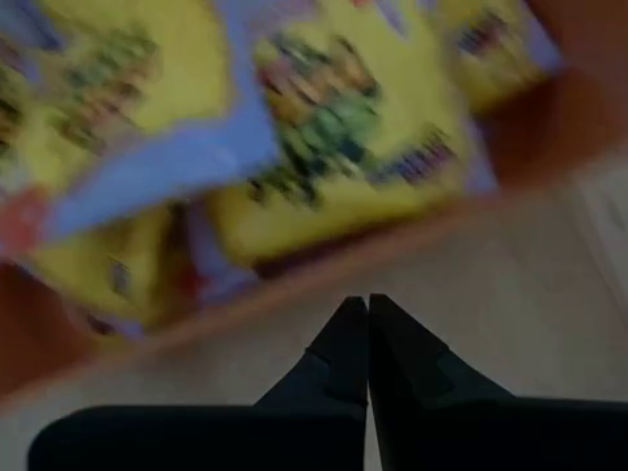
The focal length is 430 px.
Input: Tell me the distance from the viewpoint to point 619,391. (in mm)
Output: Around 112 millimeters.
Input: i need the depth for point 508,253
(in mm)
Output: The camera is 125 millimeters from point 508,253.
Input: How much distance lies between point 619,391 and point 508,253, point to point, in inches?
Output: About 1.8 inches, straight-line.
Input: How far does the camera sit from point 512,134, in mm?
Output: Estimated at 125 millimeters.
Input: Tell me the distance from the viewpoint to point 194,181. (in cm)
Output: The depth is 8.7 centimeters.
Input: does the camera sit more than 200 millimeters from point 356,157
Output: no
